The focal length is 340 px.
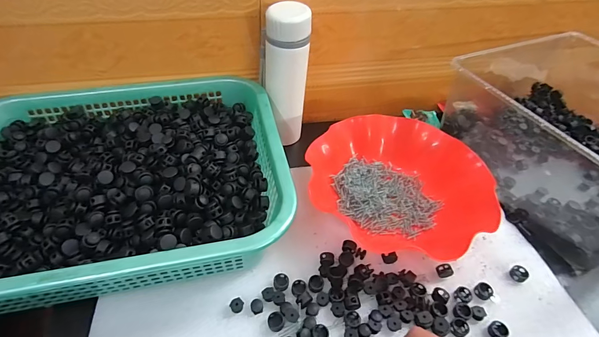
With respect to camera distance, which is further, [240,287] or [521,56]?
[521,56]

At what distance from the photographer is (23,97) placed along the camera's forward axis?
0.437 metres

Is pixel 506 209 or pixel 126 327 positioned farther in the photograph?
pixel 506 209

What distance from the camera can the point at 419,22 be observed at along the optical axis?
0.520m

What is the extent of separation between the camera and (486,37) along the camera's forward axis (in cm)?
56.9

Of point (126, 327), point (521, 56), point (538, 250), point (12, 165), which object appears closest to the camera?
point (126, 327)

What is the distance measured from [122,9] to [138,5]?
0.83 inches

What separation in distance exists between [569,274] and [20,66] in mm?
750

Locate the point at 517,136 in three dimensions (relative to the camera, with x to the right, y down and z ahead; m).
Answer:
(0.365, -0.054, 0.587)

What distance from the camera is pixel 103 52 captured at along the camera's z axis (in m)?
0.432

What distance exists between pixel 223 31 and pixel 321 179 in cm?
24.0

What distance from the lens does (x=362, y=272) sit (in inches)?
15.40

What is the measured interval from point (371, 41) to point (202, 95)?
10.63 inches

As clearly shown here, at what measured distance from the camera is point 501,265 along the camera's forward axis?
1.390 ft

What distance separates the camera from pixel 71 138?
1.427ft

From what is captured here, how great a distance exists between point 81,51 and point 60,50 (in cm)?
2.8

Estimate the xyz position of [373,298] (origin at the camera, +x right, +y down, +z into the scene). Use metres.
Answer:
(0.080, 0.142, 0.381)

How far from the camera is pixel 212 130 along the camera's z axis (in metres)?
0.438

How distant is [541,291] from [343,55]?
1.292ft

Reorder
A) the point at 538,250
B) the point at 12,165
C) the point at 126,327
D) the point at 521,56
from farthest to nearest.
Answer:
the point at 521,56
the point at 538,250
the point at 12,165
the point at 126,327

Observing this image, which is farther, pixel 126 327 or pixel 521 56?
pixel 521 56

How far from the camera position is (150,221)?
0.349 meters

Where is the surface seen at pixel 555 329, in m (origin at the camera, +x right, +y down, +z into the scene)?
(0.265, 0.167, 0.374)
